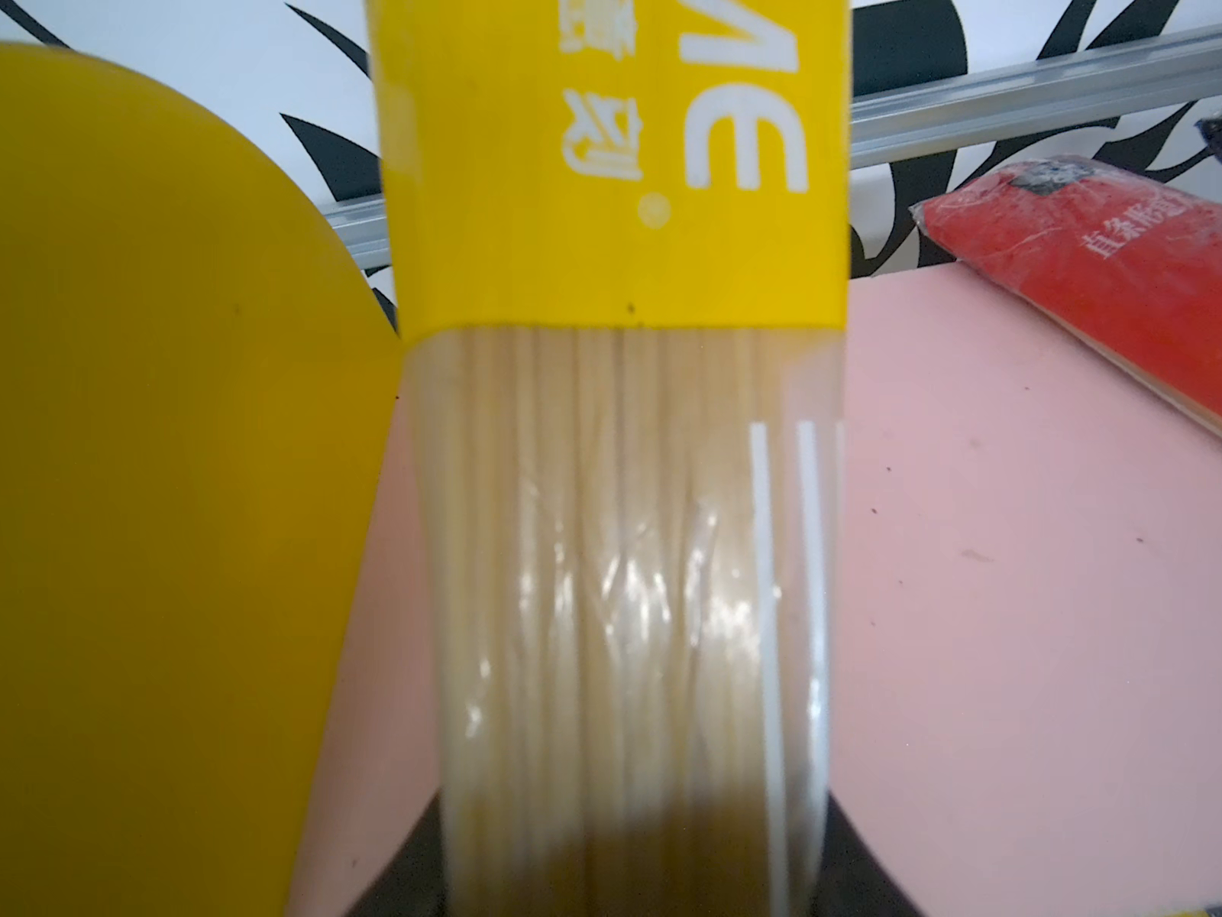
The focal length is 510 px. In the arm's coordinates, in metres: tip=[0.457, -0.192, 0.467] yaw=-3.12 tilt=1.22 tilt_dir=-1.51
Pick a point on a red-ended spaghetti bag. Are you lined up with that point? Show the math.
Red-ended spaghetti bag: pixel (1203, 294)
Going straight down, the gripper lands at: (642, 787)
Offset right in the picture ≈ 0.185 m
Offset up in the picture ≈ 0.113 m
Picture right, in the arm's axes = (cos(yaw), sin(yaw)) = (cos(-3.12), sin(-3.12)) = (-1.000, -0.022)
Picture up, in the arm's axes = (-sin(yaw), cos(yaw)) = (0.022, -1.000)
Move = offset right × picture right + offset up × picture up = 0.185 × (-1.000, -0.022) + 0.113 × (0.022, -1.000) = (-0.183, -0.117) m
New position = tip + move = (0.457, -0.192) + (-0.183, -0.117) = (0.274, -0.309) m
Length of the move = √((-0.183)² + (-0.117)²) = 0.217 m
Lined up (within 0.02 m)? 0.217 ≥ 0.02, so no
